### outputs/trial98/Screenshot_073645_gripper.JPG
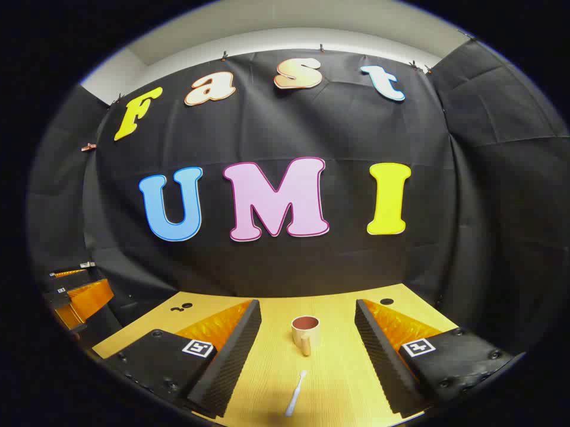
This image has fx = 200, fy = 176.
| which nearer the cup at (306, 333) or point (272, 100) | cup at (306, 333) |
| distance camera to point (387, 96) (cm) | 57.0 |
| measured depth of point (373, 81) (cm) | 56.2 |
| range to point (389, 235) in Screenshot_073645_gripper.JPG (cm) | 64.6 |
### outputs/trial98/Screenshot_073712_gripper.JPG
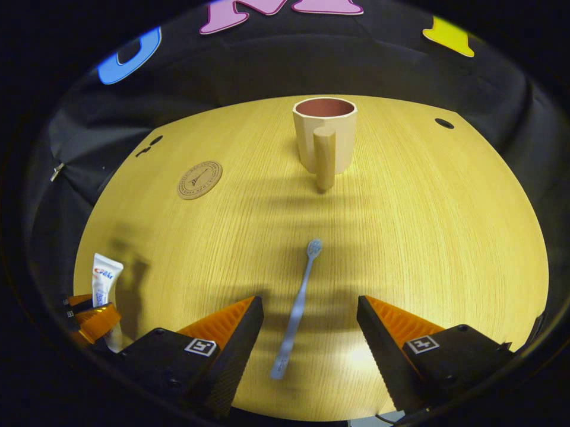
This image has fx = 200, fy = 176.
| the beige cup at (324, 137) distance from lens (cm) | 15.6 |
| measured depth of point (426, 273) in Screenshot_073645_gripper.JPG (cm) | 65.9 |
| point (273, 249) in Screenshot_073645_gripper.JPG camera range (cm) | 67.6 |
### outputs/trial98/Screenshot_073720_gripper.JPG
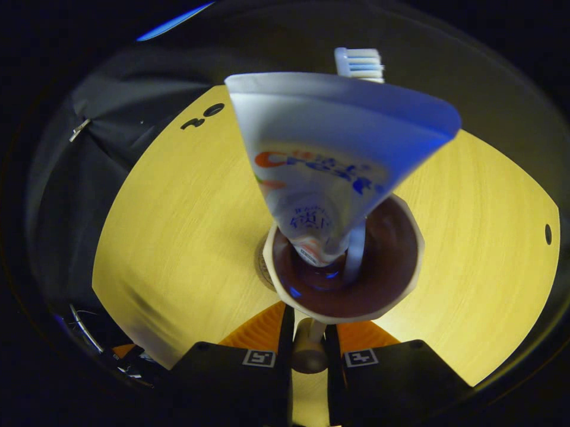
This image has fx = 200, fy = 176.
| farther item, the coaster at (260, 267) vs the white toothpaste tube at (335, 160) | coaster |
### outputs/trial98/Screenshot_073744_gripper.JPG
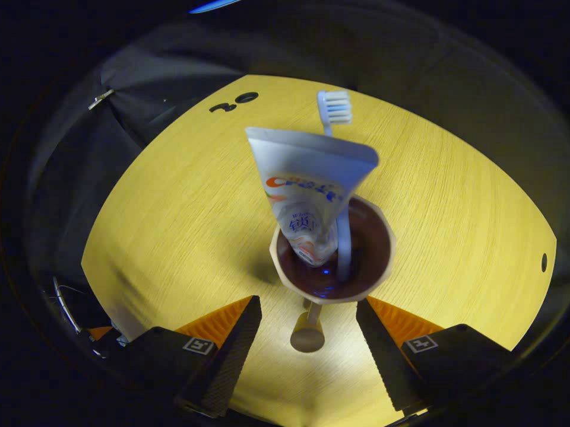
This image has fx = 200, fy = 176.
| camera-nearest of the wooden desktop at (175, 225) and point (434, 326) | point (434, 326) |
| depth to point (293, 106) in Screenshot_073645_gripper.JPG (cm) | 60.0 |
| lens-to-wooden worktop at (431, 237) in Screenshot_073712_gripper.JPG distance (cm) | 17.4 |
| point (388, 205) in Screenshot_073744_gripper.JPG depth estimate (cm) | 22.1 |
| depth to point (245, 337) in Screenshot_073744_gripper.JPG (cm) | 9.5 |
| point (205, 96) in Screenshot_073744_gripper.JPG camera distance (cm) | 42.9 |
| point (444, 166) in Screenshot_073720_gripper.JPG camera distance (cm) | 20.5 |
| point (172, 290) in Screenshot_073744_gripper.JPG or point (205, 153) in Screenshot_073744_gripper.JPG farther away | point (205, 153) in Screenshot_073744_gripper.JPG |
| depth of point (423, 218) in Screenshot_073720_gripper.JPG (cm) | 19.3 |
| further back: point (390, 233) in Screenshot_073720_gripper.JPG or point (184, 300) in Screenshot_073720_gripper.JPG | point (184, 300) in Screenshot_073720_gripper.JPG |
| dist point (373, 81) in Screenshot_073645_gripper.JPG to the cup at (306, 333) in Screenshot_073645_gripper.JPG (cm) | 105.5 |
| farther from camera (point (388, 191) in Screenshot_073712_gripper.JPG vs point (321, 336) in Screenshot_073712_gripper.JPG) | point (388, 191) in Screenshot_073712_gripper.JPG |
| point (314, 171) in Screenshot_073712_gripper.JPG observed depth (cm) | 25.4 |
